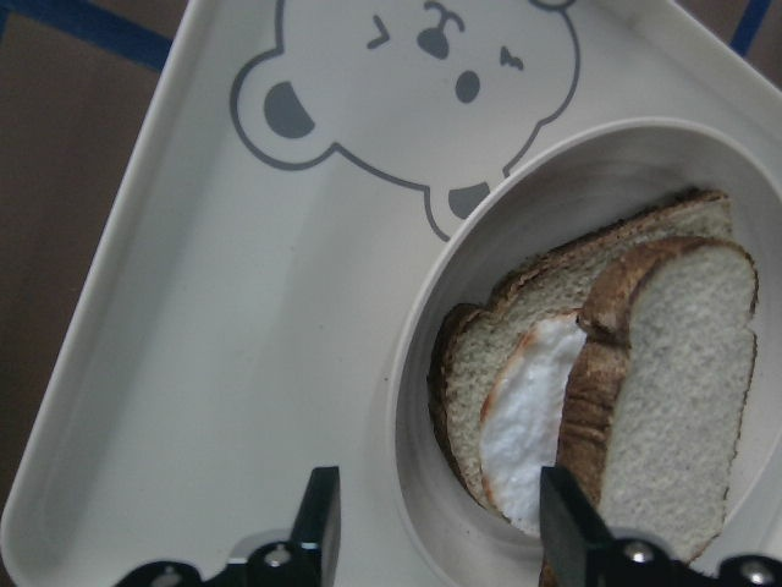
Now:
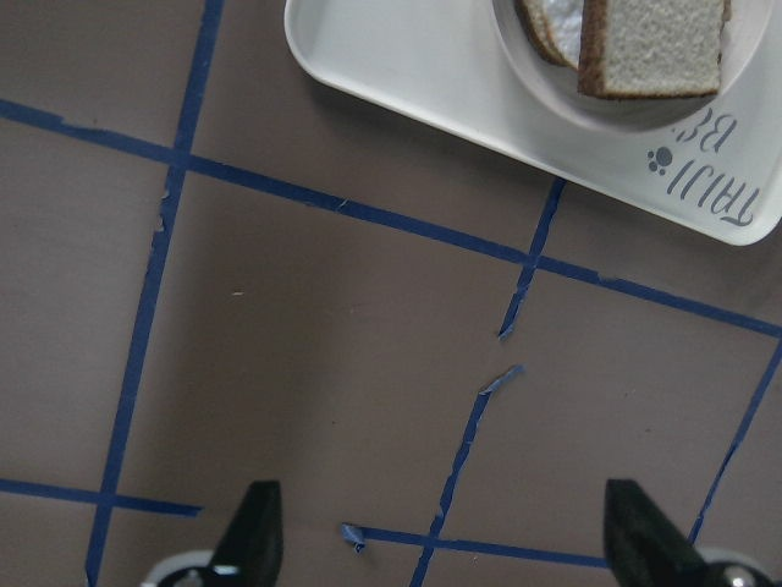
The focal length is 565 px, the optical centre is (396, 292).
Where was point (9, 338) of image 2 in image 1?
out of view
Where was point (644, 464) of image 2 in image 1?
out of view
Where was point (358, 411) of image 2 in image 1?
out of view
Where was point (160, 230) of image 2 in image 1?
out of view
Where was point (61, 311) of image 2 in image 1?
out of view
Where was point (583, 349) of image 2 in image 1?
out of view
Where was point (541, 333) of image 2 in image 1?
out of view
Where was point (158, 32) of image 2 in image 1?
out of view
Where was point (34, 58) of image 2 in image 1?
out of view
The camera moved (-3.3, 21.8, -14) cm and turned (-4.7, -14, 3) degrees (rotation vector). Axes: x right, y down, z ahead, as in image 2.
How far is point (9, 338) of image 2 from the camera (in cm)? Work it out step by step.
Match in image 1: out of view, so can't triangulate
Depth ≈ 38.7 cm
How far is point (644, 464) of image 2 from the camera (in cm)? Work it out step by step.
Match in image 1: out of view, so can't triangulate
Depth ≈ 48.8 cm
